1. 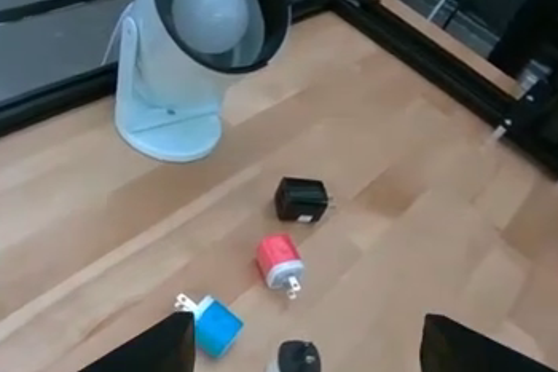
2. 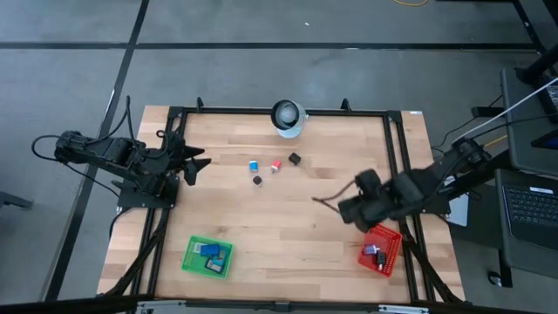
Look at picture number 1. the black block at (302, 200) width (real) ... 2.0 in
